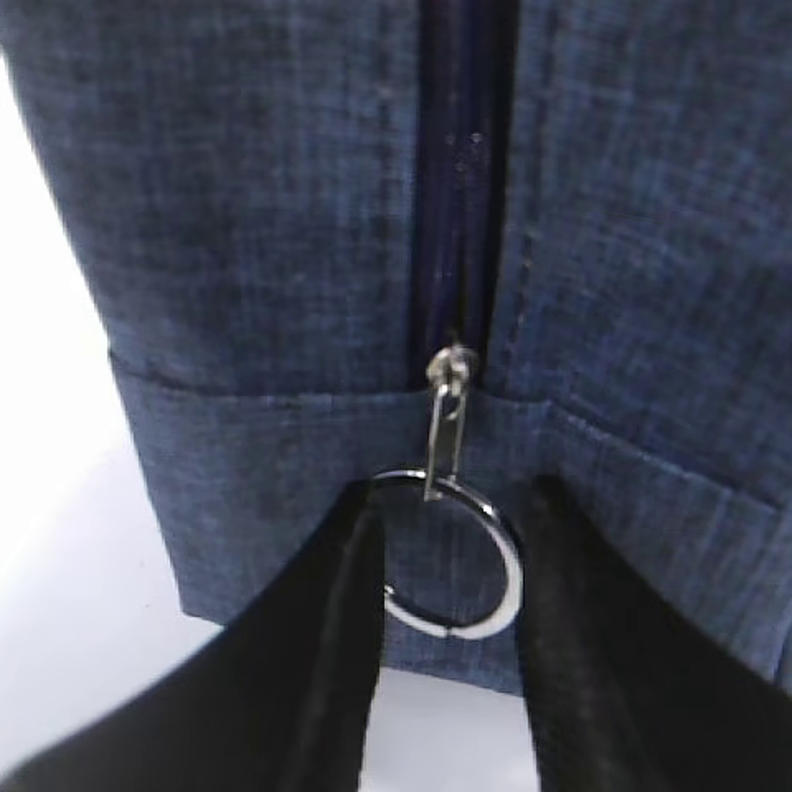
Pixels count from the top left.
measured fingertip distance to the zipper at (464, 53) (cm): 7
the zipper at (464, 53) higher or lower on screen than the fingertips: higher
